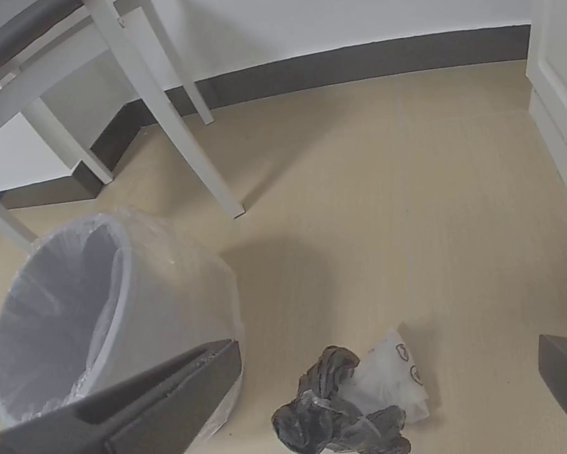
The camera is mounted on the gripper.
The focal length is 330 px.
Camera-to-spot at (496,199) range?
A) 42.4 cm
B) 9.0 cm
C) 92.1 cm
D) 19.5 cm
A) 42.4 cm

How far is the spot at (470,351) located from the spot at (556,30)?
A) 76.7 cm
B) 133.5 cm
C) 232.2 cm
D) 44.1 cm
D) 44.1 cm

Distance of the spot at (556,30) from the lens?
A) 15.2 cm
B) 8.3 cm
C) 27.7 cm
C) 27.7 cm

